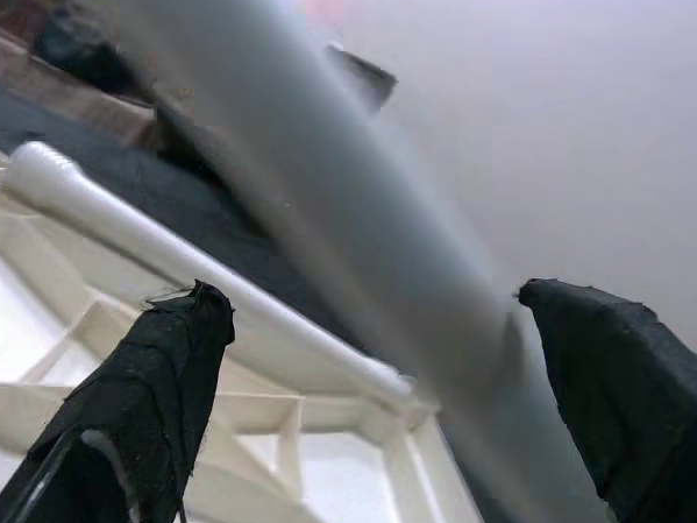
Of the pair the spot at pixel x=546, y=405 and the spot at pixel x=161, y=451, the one farther out is the spot at pixel x=546, y=405.
Of the pair the spot at pixel x=126, y=458 and the spot at pixel x=431, y=353, the one farther out is the spot at pixel x=431, y=353.
The distance from the camera to the spot at pixel x=296, y=182 is 0.083 metres.
The spot at pixel x=506, y=472 sits 0.099 metres from the camera.
Straight-line distance, the spot at pixel x=546, y=405 to the spot at pixel x=524, y=379: 0.007 metres.
The spot at pixel x=524, y=379 lies at roughly 0.097 metres from the camera.
The straight-line distance between the spot at pixel x=126, y=458 and the spot at pixel x=161, y=451 is 0.007 metres.
